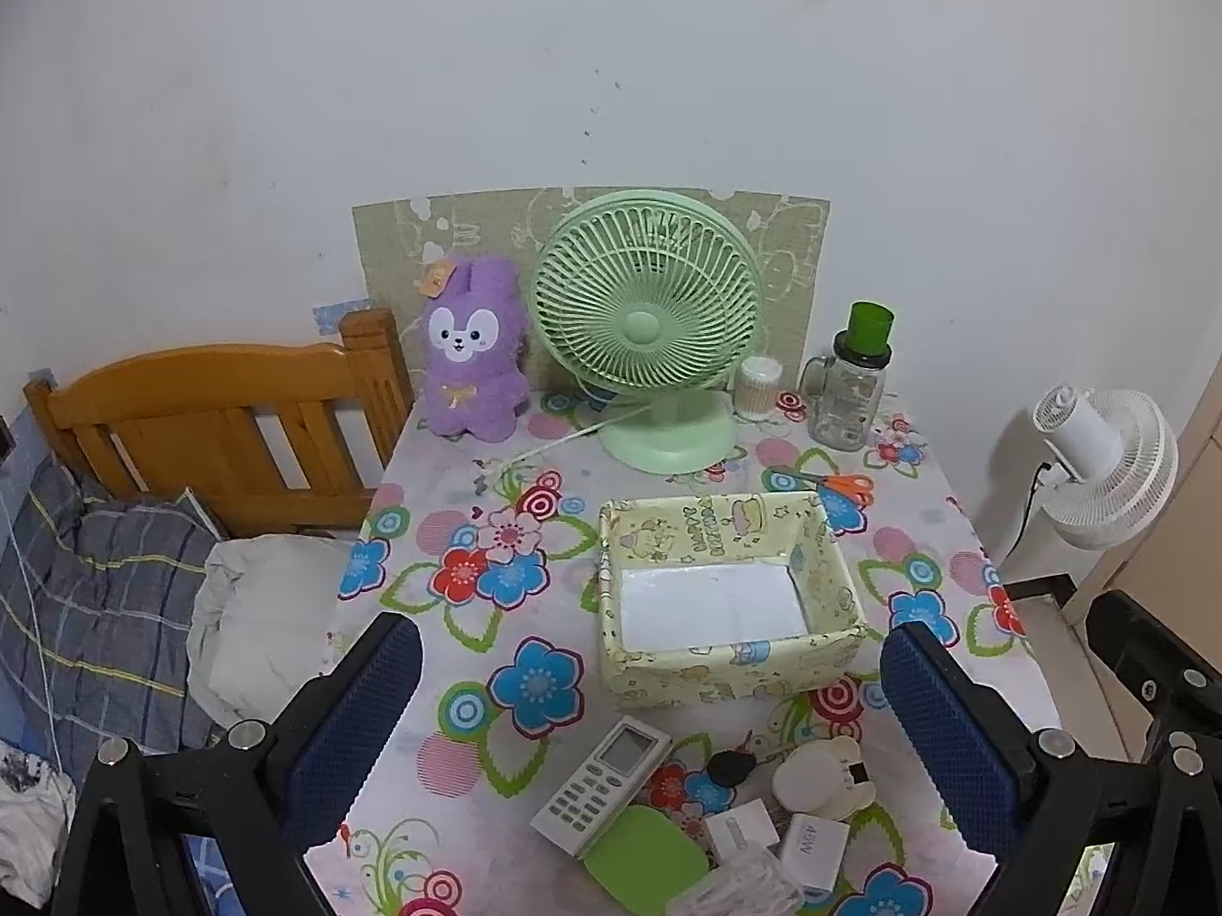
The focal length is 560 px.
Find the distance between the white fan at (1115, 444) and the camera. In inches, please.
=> 26.0
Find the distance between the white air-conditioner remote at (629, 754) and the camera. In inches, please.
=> 14.9
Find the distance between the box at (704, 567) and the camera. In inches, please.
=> 20.9
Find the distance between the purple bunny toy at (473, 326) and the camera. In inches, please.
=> 24.4
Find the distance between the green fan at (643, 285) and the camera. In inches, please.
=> 17.8
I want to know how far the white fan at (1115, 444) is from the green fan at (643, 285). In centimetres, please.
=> 79.8
